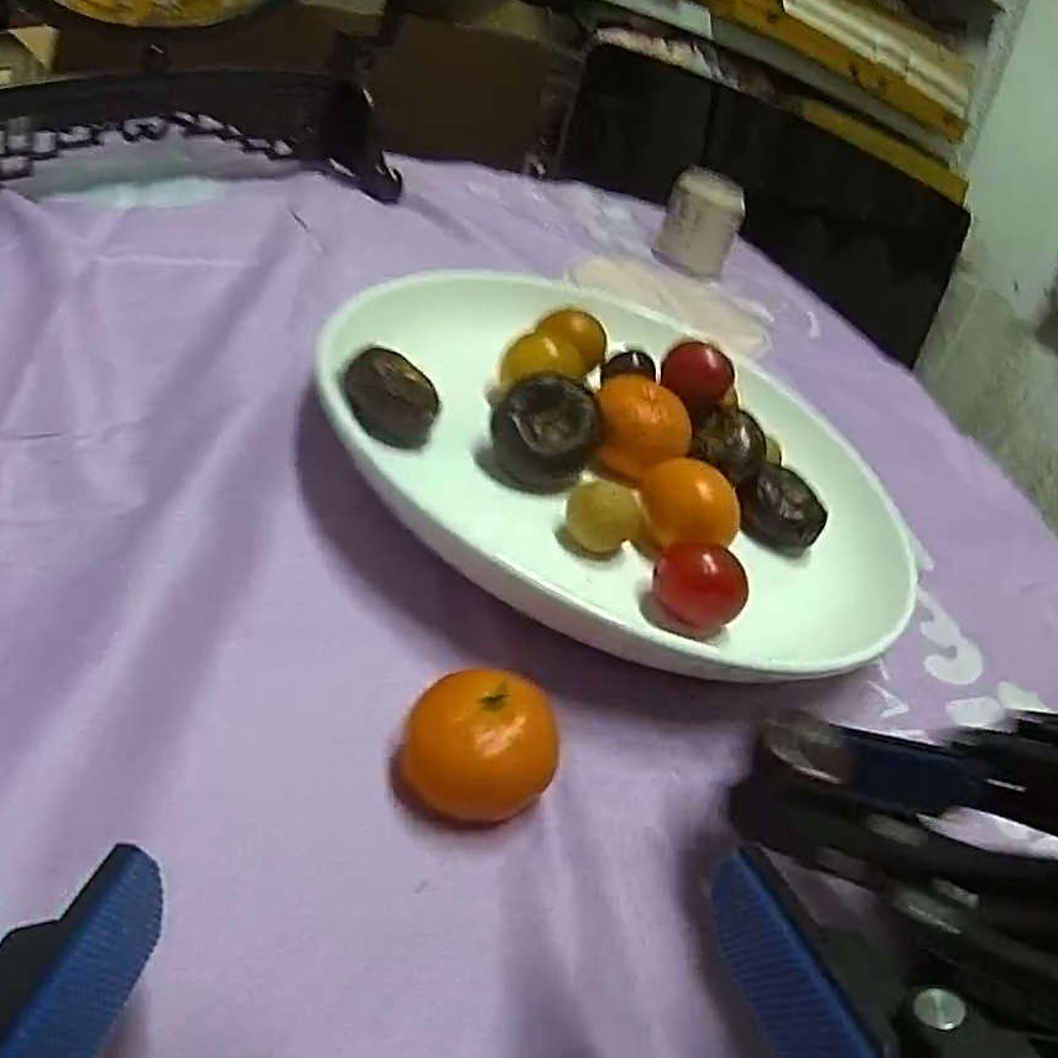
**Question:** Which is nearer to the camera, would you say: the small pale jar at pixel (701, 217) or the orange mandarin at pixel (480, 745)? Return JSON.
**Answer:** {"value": "orange mandarin"}

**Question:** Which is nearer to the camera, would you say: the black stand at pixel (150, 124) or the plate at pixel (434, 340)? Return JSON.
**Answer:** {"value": "plate"}

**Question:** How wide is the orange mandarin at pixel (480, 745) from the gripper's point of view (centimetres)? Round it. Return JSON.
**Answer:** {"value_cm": 4}

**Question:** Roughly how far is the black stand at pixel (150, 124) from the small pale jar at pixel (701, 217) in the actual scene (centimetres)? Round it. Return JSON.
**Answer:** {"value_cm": 45}

